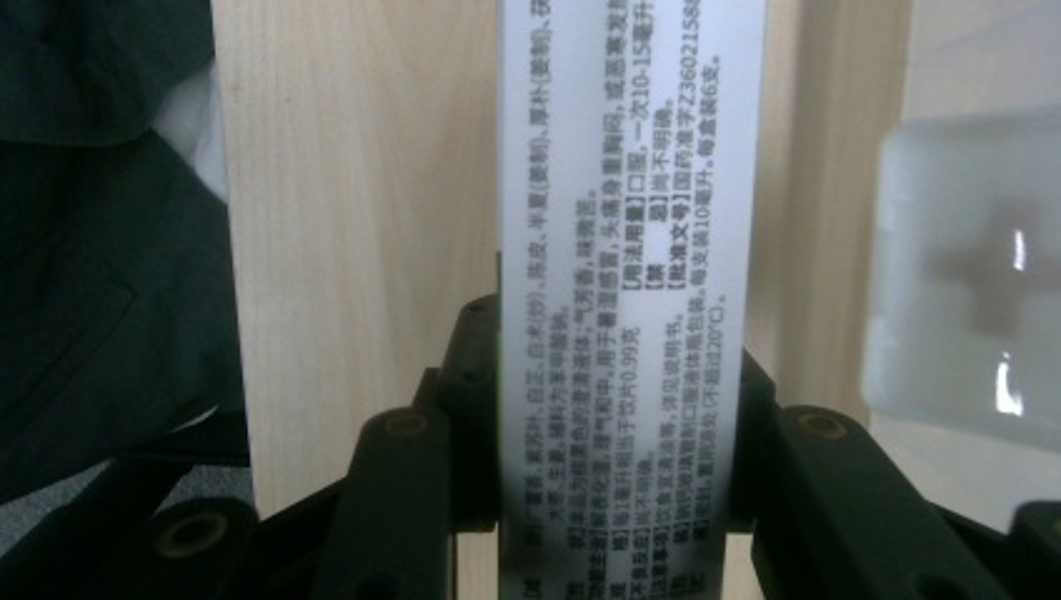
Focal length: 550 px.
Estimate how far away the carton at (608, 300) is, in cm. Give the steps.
True size ≈ 3.0 cm
Opposite edges: (501, 300), (744, 300)
Apparent size = 744 − 501 = 243 px
Depth = focal length × true size ÷ apparent size = 550 × 3.0 ÷ 243 = 6.8 cm
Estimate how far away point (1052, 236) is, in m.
0.105
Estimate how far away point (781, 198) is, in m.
0.184
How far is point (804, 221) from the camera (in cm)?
18.6
